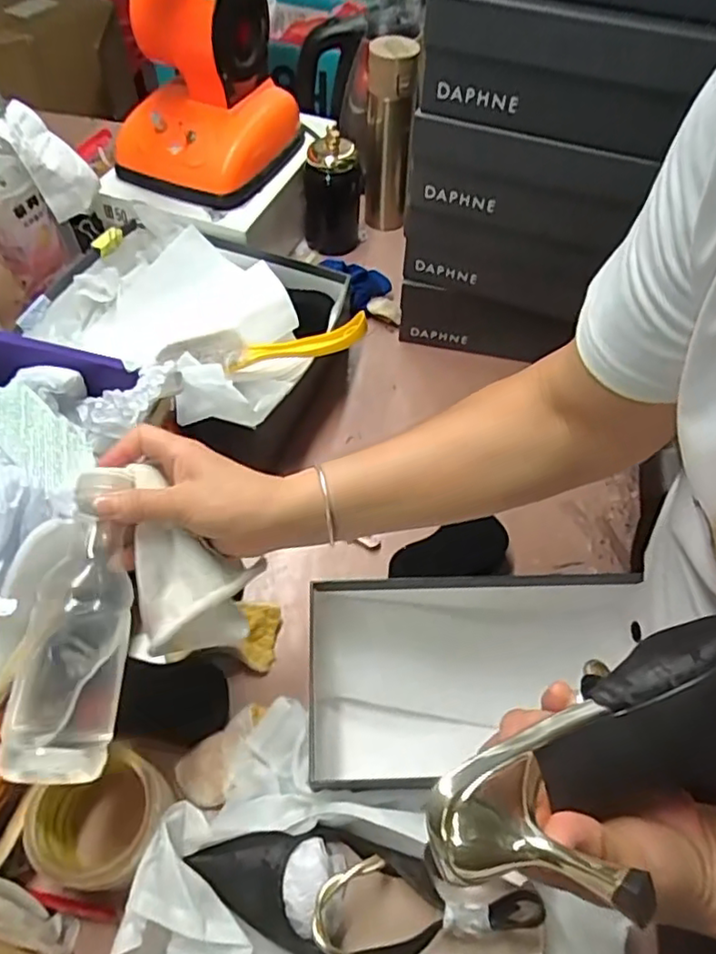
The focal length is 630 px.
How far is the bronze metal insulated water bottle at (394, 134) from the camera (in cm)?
88.5
